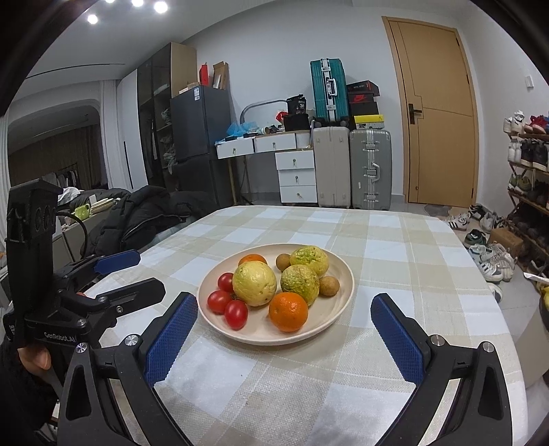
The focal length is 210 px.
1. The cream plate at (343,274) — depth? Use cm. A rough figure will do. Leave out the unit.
28
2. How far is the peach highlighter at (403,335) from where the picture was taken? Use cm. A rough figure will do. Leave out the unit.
Not in the image.
